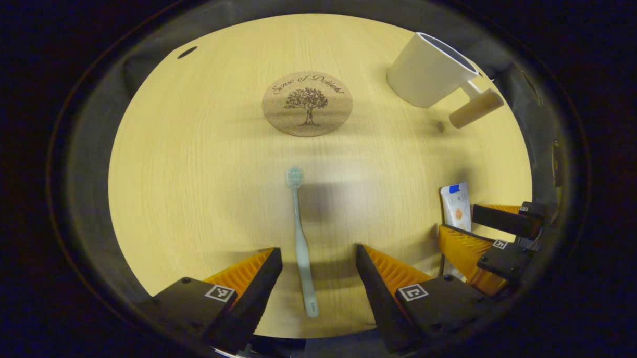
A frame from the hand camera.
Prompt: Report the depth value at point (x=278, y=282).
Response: 0.133 m

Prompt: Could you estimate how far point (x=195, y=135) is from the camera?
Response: 0.147 m

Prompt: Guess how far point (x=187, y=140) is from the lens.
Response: 0.146 m

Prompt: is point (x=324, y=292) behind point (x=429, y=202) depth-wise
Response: no

